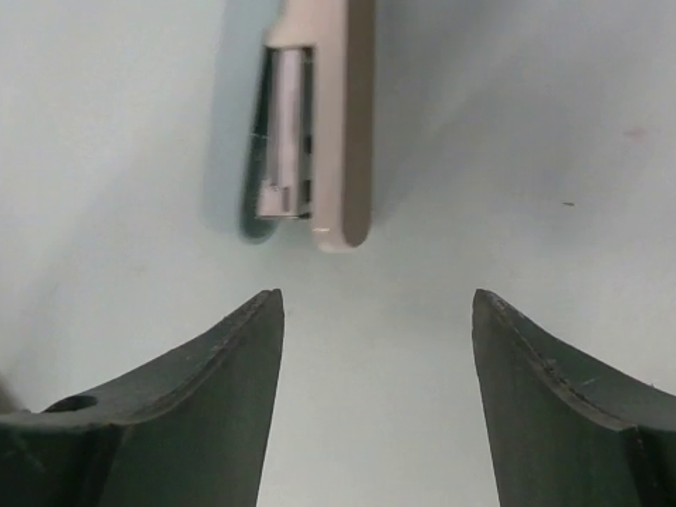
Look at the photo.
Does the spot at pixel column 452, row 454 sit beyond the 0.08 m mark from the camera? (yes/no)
yes
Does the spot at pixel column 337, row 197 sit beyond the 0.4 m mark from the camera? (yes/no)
no
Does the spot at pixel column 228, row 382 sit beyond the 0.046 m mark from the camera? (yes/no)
yes
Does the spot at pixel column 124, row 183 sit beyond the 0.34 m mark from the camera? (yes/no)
no
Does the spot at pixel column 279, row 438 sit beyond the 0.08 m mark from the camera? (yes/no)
yes
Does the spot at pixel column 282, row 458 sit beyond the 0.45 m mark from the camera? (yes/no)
no
